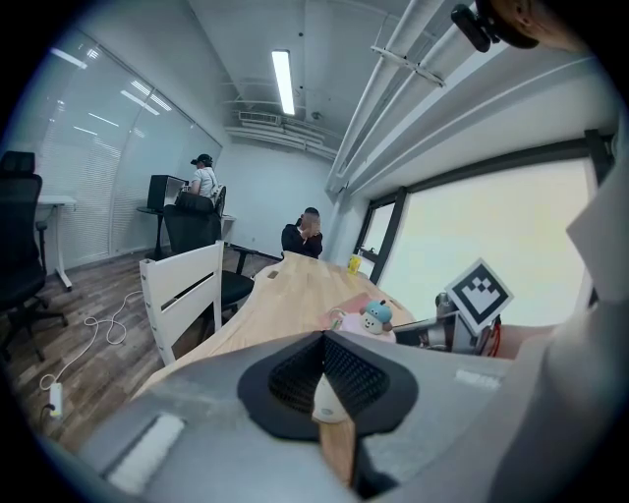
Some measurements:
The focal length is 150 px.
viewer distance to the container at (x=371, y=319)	148 millimetres
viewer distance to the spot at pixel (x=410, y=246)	1277 millimetres
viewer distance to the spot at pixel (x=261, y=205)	3289 millimetres
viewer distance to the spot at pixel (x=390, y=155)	1303 millimetres
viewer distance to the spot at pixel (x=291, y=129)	2566 millimetres
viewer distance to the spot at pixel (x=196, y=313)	393 millimetres
